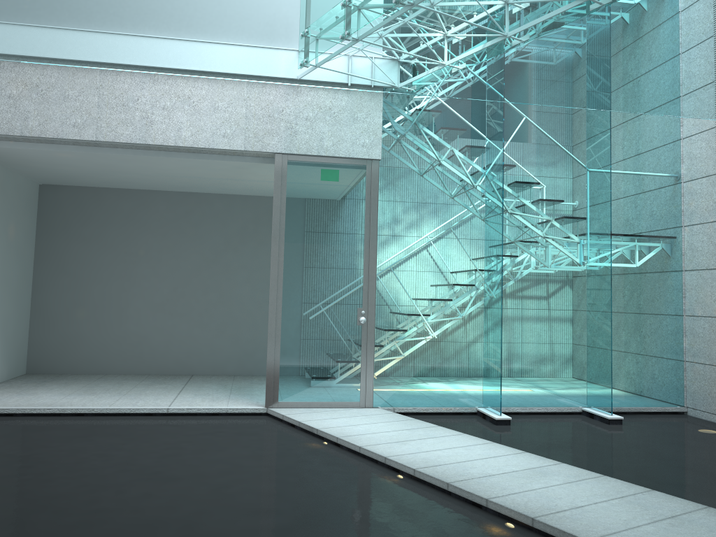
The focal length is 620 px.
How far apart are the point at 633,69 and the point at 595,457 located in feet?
8.50

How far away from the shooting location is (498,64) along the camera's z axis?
213cm

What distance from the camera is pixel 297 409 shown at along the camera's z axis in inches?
192

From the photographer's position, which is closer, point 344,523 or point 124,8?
point 124,8

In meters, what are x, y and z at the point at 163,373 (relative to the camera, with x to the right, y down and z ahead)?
(-2.09, 1.36, 6.68)

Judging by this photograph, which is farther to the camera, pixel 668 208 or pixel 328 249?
pixel 668 208

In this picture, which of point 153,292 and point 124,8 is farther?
point 153,292

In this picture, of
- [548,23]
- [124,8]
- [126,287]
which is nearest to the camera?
[124,8]

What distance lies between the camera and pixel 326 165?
5.13m

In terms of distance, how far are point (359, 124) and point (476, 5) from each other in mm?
3077

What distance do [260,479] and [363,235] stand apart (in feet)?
7.86

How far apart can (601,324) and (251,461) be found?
125 inches

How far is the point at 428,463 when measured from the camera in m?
3.37

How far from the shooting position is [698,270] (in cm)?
543

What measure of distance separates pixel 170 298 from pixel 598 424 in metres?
4.43

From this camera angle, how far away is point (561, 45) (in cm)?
217

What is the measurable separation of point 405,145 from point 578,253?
180 centimetres

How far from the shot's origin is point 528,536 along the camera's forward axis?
252 centimetres

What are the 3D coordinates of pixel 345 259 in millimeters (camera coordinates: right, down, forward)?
(-106, 99, 5100)

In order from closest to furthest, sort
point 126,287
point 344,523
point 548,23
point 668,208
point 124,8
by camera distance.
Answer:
1. point 124,8
2. point 548,23
3. point 344,523
4. point 668,208
5. point 126,287

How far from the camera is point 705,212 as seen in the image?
5.35 m

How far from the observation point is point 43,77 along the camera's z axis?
15.7 feet

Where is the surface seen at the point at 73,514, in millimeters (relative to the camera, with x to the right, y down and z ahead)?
(-1205, 1134, 2622)
